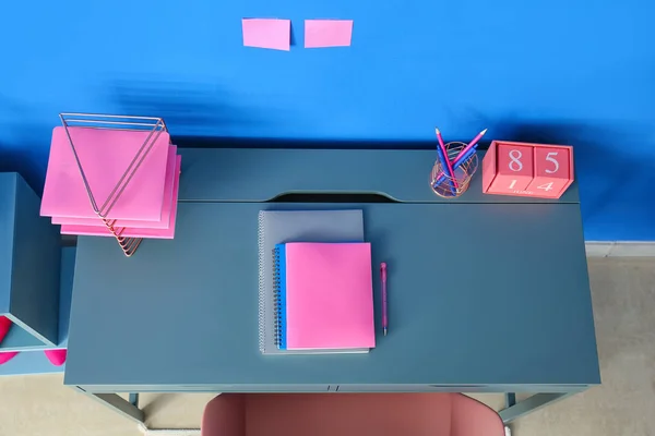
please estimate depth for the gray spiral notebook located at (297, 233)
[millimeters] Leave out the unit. 2002
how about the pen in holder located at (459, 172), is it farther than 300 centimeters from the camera No
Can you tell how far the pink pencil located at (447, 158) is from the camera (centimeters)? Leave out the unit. 193.8
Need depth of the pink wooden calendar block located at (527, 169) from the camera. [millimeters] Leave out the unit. 1938
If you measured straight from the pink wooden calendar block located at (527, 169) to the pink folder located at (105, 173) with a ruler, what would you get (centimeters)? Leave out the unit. 86.2
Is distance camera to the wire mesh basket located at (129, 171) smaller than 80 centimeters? No
